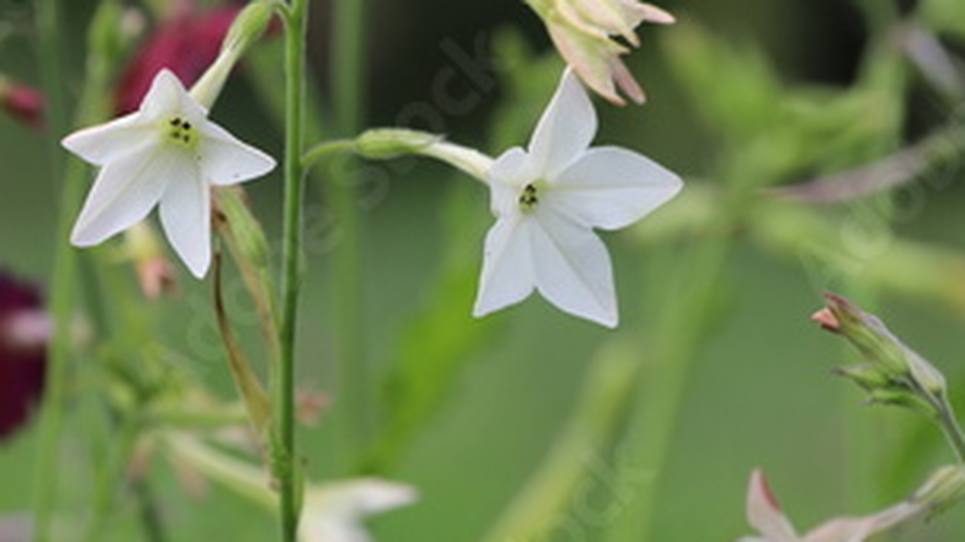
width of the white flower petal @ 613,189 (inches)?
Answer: Approx. 0.7 in.
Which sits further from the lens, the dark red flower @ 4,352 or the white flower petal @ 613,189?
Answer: The dark red flower.
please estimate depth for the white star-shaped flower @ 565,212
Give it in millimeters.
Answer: Approx. 766 mm.
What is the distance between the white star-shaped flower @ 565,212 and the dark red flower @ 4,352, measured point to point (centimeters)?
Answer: Approx. 35.1 cm.
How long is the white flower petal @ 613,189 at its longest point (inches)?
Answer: Approx. 1.1 in.
